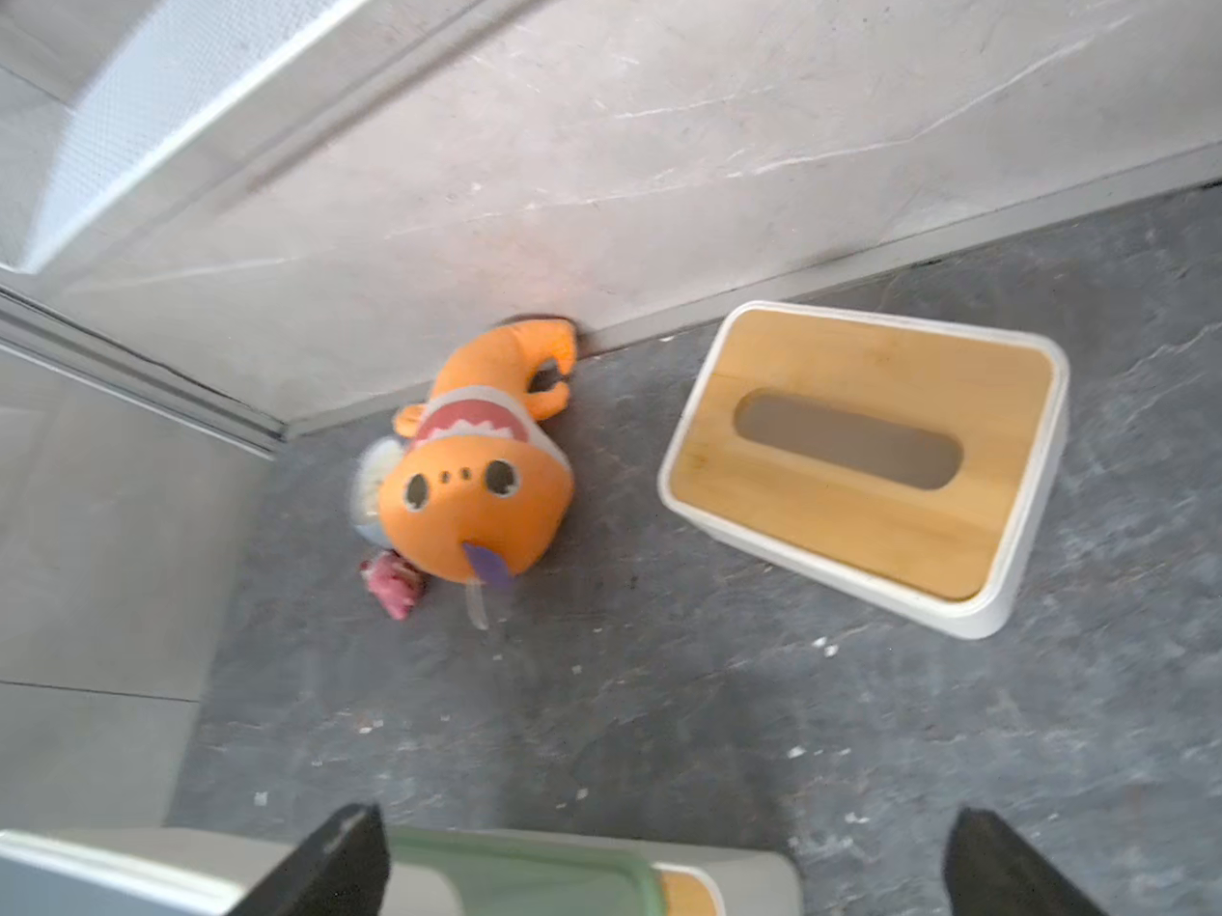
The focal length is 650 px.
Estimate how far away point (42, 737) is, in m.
0.584
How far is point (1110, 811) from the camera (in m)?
0.267
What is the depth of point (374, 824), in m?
0.091
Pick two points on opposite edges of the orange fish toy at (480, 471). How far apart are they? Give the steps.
Physical size ≈ 19.2 cm
Edge pixels: (406, 559), (574, 361)
Size in the image = √((574 - 406)² + (559 - 361)²) = 260 px
